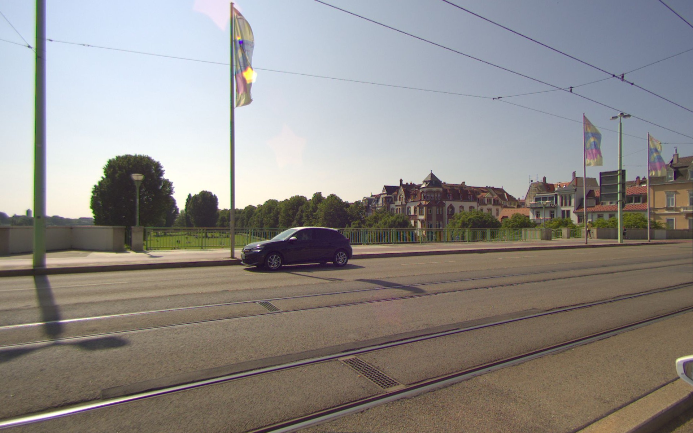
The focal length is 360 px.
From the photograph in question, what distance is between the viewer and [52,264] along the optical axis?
1105 centimetres

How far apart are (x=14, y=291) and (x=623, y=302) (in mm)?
11946

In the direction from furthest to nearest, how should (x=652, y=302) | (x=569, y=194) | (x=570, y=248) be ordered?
(x=569, y=194) → (x=570, y=248) → (x=652, y=302)

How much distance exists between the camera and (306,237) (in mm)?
12399

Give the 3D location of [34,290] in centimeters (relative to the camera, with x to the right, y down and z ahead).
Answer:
(-666, 145, 752)

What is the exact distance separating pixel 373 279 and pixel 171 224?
12.9 m

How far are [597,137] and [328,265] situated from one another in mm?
26194

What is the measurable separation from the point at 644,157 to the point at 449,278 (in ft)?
119

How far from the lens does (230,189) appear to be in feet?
46.9

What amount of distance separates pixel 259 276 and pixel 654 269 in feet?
38.2

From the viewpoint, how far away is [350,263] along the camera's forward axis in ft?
42.0

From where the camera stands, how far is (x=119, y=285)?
8.16 metres

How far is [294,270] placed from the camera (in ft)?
35.7

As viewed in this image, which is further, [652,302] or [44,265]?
[44,265]

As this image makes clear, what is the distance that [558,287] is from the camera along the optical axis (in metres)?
7.66

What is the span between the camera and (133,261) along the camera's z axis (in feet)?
39.7

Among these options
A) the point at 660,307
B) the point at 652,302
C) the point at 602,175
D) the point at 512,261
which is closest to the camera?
the point at 660,307

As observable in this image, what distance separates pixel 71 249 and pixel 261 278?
10.9 meters

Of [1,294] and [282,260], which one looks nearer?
[1,294]

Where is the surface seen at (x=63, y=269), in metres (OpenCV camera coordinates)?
(-8.89, 1.52, 11.06)

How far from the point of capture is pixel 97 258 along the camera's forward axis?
1231cm

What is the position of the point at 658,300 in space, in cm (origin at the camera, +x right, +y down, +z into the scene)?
(565, 142, 649)

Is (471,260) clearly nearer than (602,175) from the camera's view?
Yes
